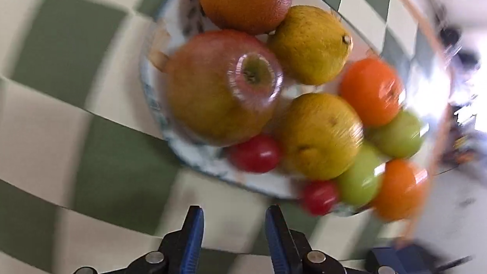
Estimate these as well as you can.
If I stand where the camera is, which way do I move my hand to go from the red apple to the yellow lemon, right or left?
Answer:
Right
If a visual-servo error is the red apple's pixel position minus the yellow lemon's, does the x part of that error point left or right?
Answer:
Left
